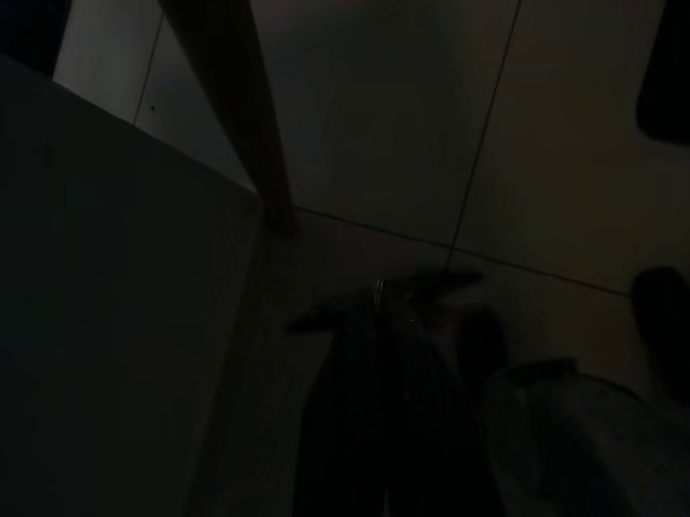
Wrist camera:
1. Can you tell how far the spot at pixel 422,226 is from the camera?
It's roughly 25.8 inches from the lens.
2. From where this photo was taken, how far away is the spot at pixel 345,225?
26.6 inches or so.
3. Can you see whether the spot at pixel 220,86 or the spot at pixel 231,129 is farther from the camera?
The more distant is the spot at pixel 231,129.
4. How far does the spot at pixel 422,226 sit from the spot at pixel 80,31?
Close to 28.9 inches.
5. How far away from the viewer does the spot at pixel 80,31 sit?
The spot at pixel 80,31 sits about 30.9 inches away.
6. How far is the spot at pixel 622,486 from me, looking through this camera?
Around 7.5 inches.
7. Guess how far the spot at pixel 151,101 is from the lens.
It's roughly 29.6 inches from the lens.
